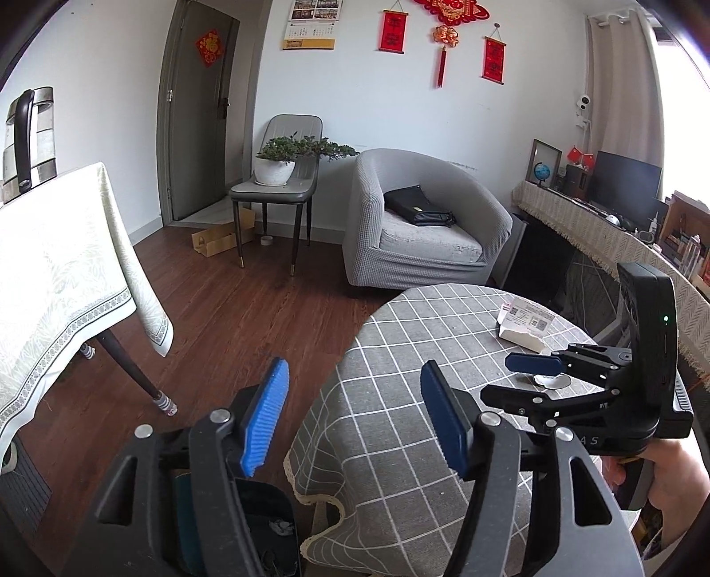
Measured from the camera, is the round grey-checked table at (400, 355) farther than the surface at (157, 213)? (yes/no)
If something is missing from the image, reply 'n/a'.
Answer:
No
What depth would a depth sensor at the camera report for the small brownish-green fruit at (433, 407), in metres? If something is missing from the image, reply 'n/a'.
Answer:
n/a
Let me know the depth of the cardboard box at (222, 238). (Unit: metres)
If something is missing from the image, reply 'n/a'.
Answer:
1.49
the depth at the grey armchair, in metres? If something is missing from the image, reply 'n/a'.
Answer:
1.14
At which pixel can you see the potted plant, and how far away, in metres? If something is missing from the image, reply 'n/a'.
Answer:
(280, 164), 1.22 meters
